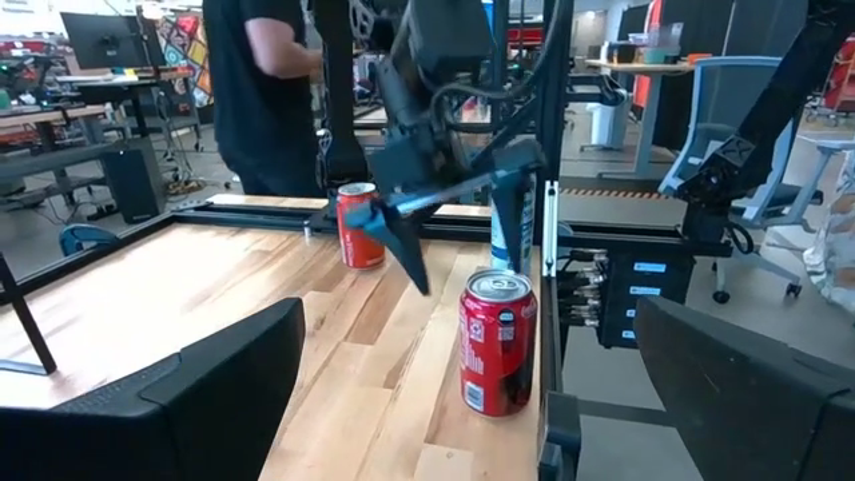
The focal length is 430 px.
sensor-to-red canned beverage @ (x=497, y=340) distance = 0.355 m
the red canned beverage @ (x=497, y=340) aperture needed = 0.061 m
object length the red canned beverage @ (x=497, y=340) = 0.132 m
